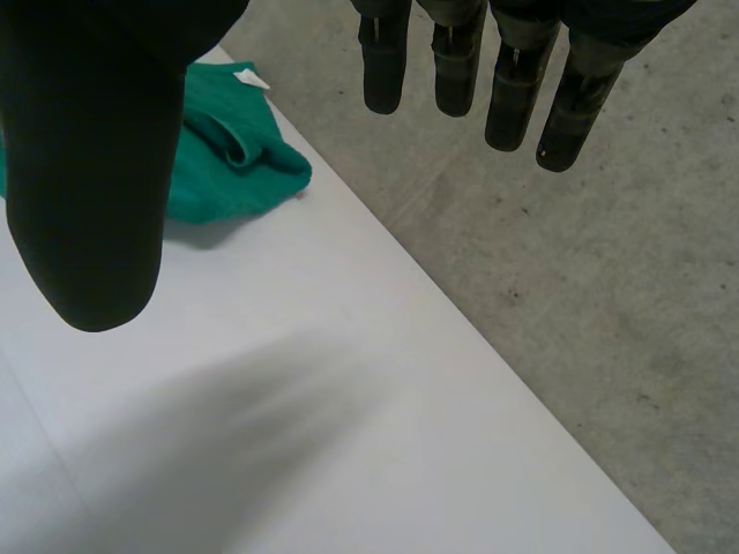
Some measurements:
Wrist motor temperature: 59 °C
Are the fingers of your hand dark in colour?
Yes, your fingers are dark, nearly black.

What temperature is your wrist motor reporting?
59 °C

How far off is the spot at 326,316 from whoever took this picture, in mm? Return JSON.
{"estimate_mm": 465}

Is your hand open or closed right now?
It is open.

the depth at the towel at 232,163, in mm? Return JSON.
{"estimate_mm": 486}

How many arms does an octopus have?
An octopus has eight arms.

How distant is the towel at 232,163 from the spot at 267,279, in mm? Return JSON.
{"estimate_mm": 137}

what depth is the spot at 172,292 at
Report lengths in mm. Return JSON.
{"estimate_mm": 363}

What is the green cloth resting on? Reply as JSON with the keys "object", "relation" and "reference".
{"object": "green cloth", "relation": "on", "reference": "white table"}

